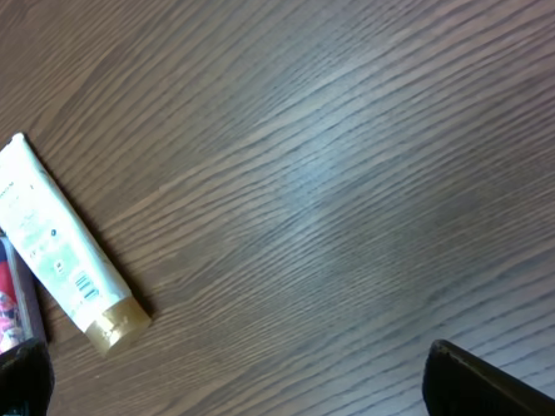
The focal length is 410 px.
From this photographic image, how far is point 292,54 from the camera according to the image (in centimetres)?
29.4

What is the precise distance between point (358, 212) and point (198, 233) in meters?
0.13

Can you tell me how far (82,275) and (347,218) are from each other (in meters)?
0.21

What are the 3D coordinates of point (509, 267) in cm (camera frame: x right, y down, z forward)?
(14.8, 3.8, 27.6)

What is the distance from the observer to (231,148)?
311 millimetres

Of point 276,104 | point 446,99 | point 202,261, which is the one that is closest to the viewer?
point 446,99

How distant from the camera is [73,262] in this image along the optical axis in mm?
315

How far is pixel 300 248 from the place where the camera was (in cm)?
30.7

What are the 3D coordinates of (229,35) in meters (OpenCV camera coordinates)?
(-0.036, -0.129, 0.303)

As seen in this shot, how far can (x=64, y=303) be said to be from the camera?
1.041ft

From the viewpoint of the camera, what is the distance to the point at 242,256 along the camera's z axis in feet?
1.04

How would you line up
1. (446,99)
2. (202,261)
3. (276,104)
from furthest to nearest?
1. (202,261)
2. (276,104)
3. (446,99)

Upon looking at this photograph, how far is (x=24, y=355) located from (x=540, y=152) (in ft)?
0.95

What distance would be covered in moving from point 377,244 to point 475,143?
0.09 metres

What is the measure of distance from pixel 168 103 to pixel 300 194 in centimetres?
12.9

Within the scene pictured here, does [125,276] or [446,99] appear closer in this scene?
[446,99]

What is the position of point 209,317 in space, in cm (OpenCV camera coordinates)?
(-5.6, 9.0, 32.9)

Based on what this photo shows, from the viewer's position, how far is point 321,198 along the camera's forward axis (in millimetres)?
299

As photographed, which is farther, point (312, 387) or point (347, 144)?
point (312, 387)

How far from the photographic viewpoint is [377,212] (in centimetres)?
29.1

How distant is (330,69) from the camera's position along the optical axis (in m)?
0.29

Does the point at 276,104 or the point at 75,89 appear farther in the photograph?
the point at 75,89

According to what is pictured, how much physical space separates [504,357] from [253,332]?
173 mm
